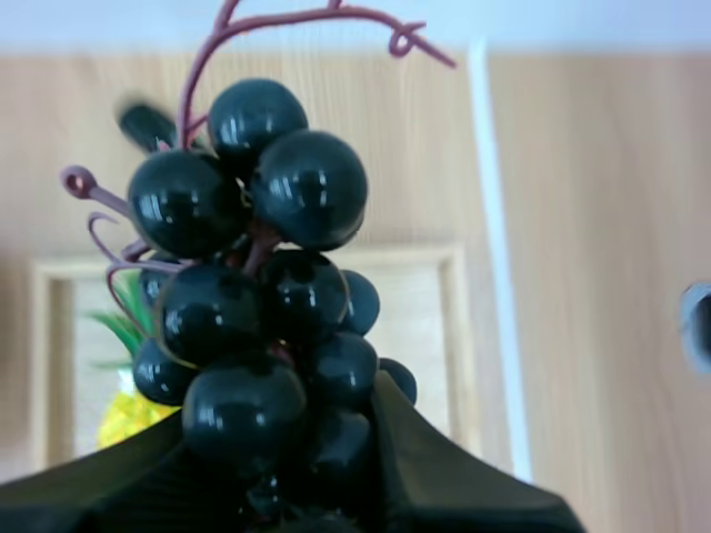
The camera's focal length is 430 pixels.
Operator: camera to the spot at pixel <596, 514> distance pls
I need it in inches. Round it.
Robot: 12in
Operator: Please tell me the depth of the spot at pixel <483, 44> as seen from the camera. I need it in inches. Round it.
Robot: 13in
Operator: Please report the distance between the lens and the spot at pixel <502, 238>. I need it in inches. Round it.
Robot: 12in
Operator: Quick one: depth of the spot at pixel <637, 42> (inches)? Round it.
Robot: 13in
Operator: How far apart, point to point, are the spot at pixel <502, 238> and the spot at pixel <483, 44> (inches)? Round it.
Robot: 6in
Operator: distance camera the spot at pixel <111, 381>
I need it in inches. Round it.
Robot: 10in
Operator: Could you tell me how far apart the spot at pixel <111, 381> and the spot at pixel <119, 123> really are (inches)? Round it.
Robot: 6in
